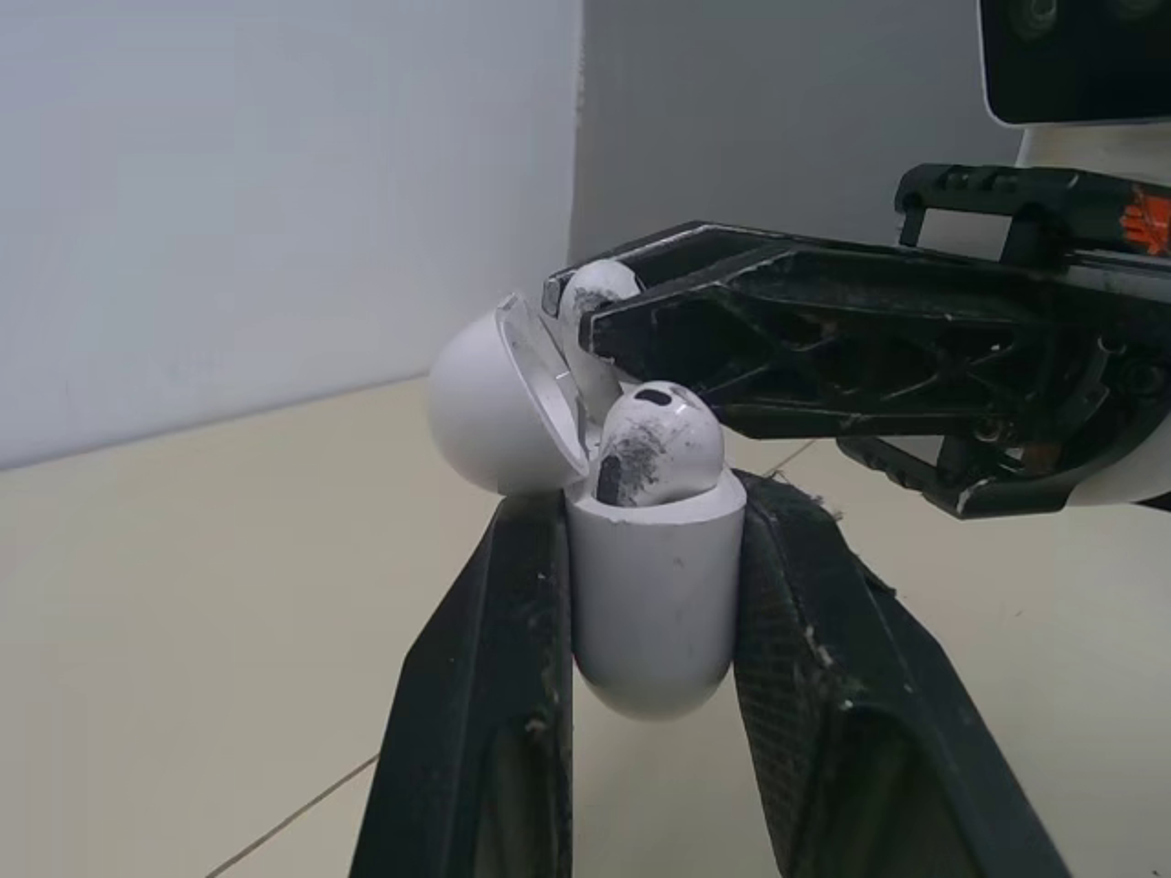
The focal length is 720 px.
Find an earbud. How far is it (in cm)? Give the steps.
Pixel: (661, 452)
Opposite edges: (601, 444), (723, 444)
Apparent span = 723 - 601 = 122 px
Actual span: about 1.4 cm
Distance from the camera = focal length * actual span / apparent span = 720 * 1.4 / 122 = 8.3 cm
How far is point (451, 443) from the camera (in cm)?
8.4
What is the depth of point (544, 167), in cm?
84.6
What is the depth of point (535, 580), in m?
0.069
